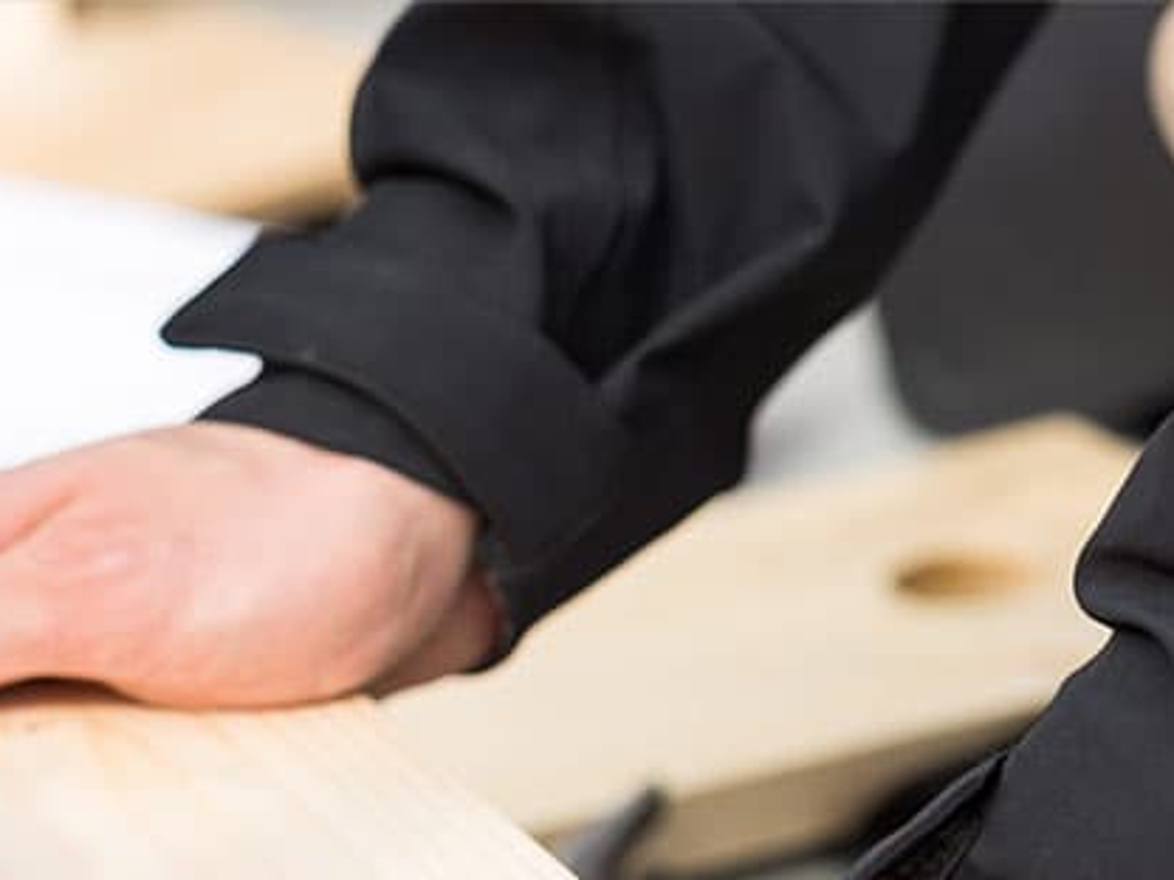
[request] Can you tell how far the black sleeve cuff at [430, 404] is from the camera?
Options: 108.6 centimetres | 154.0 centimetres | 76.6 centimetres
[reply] 108.6 centimetres
